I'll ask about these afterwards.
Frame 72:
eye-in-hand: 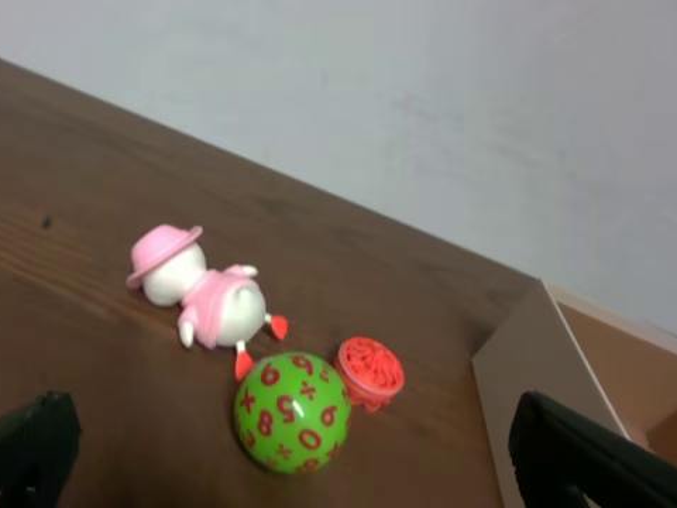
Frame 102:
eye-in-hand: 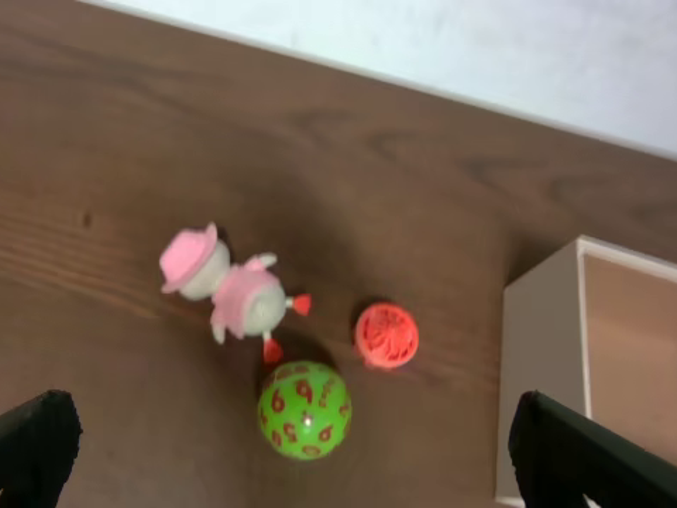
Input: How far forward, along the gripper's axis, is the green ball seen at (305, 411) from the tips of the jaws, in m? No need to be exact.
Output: Estimated 0.15 m.
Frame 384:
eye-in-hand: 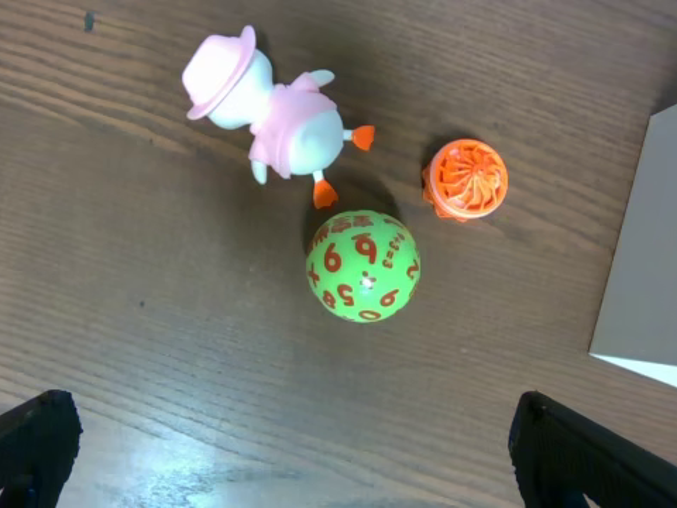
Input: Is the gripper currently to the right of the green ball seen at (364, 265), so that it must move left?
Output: Nope.
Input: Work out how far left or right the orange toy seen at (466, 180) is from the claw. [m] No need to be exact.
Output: 0.12 m to the right, approximately.
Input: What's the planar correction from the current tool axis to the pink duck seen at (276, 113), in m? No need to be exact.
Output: It needs 0.01 m to the left and 0.03 m up.
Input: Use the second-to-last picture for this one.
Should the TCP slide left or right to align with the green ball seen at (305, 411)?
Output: I'm going with right.
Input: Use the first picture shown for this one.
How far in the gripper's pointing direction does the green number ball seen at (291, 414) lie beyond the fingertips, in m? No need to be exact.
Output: 0.10 m along the approach axis.
